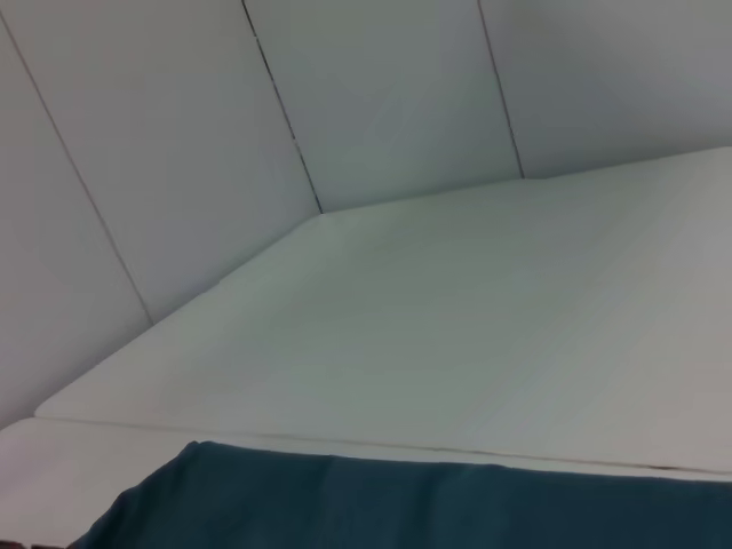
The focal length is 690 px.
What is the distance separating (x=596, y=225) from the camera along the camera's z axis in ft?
2.48

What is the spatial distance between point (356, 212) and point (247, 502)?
31.24 inches

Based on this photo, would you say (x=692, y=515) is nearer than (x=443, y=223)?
Yes

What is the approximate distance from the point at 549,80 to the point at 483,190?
0.19 m

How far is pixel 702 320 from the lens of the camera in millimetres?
503

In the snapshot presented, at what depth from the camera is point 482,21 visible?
956mm

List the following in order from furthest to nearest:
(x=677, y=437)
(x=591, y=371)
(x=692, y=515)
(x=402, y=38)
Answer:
(x=402, y=38)
(x=591, y=371)
(x=677, y=437)
(x=692, y=515)

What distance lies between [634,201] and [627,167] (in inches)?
5.98

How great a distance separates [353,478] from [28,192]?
613mm

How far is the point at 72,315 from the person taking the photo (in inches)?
35.20

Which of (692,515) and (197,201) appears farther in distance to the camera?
(197,201)

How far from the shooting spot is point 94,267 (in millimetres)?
922

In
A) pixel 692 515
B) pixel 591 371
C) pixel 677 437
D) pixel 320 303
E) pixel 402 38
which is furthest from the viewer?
pixel 402 38

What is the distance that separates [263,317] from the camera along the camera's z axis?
861 millimetres

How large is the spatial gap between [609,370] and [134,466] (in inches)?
15.71

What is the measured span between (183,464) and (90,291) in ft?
1.42

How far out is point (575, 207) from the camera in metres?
0.84

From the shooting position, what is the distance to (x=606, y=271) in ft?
2.08

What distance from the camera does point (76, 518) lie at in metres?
0.55

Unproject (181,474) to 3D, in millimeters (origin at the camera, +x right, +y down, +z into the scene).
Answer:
(-151, 155, 552)

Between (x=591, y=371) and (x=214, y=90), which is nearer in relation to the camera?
(x=591, y=371)

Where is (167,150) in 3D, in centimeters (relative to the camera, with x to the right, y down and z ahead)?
(-30.0, -18.8, 102.4)

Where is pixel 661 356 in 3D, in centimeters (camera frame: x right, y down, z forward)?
(19.8, 5.3, 47.8)
